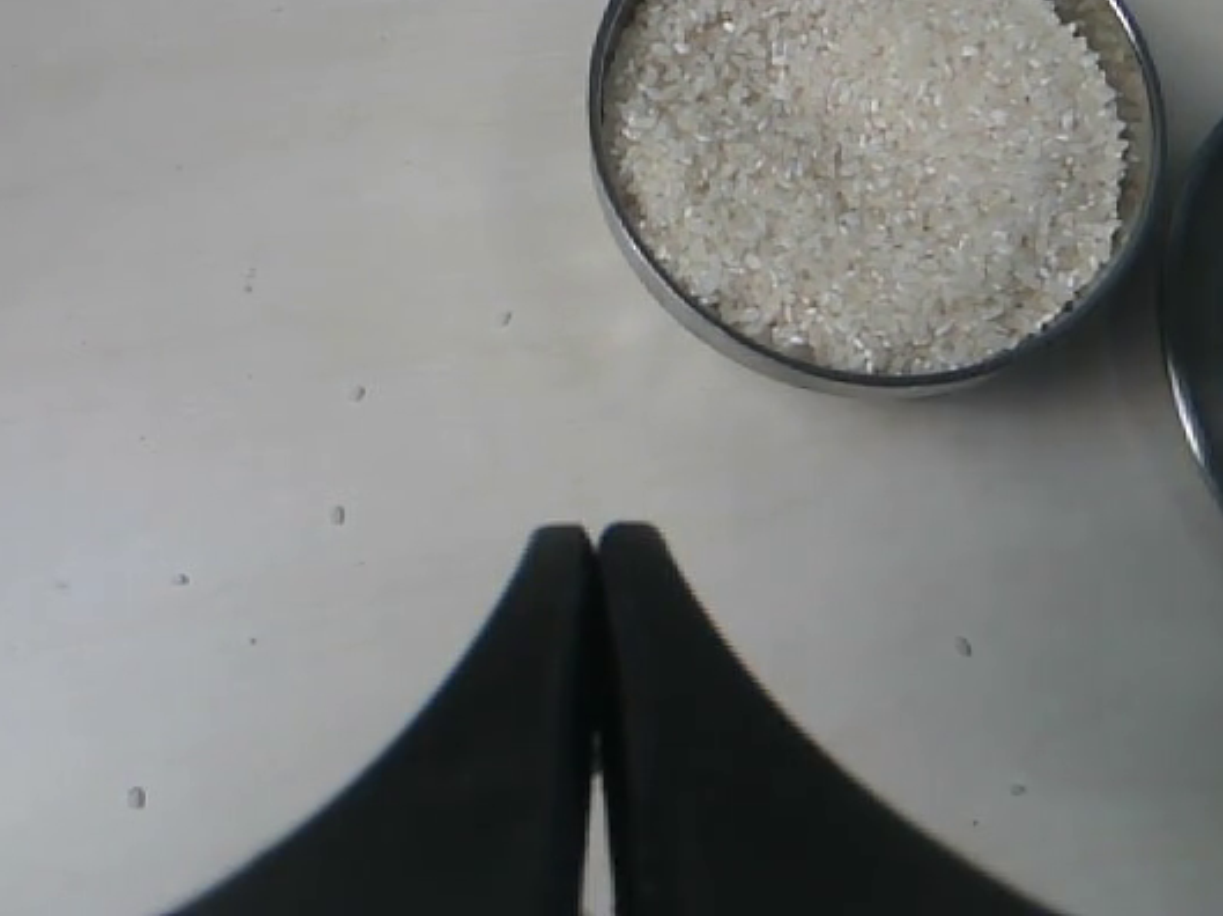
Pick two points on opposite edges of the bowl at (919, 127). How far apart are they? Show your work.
Physical size ≈ 13.8 cm
Opposite edges: (590, 127), (1164, 127)
Size in the image = 1164 - 590 = 574 px
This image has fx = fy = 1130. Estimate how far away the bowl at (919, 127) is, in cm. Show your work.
Distance = focal length × physical size / size in the image = 1130 × 13.8 / 574 = 27.2 cm
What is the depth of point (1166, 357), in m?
0.311
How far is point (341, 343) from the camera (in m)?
0.323
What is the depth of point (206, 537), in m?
0.306
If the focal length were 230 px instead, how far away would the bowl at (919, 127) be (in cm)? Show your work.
Distance = focal length × physical size / size in the image = 230 × 13.8 / 574 = 5.5 cm
